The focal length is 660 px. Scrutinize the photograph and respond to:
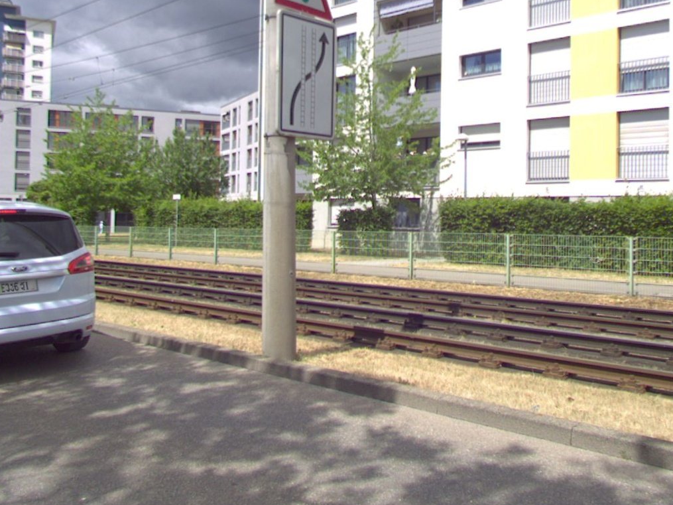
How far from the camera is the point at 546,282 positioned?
15157 millimetres

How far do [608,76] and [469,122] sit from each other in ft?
18.0

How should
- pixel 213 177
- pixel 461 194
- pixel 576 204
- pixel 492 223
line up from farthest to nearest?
pixel 213 177 → pixel 461 194 → pixel 492 223 → pixel 576 204

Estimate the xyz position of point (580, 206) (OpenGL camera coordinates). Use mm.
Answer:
(6749, 1232, -17986)

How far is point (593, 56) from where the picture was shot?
2164 centimetres

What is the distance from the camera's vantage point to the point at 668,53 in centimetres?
2008

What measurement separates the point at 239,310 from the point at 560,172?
1484cm

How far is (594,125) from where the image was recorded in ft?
71.4

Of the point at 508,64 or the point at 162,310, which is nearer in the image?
the point at 162,310

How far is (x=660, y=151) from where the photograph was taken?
20536 millimetres

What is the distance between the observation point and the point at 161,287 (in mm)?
16439

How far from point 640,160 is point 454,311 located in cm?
1324

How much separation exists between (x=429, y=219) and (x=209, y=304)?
15.0m

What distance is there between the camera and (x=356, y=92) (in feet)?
95.2

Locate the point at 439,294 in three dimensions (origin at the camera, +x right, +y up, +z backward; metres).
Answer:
(2.04, -0.79, -13.12)

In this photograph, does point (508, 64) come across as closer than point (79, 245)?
No

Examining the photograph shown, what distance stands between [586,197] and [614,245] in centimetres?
526

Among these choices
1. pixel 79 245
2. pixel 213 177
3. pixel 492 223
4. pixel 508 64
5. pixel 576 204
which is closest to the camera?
pixel 79 245

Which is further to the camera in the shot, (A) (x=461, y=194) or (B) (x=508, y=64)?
(B) (x=508, y=64)

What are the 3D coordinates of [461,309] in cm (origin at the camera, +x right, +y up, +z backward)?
(209, -91, -1098)

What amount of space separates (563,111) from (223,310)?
15520mm

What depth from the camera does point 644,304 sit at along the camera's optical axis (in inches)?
456

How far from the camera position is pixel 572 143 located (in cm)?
2228
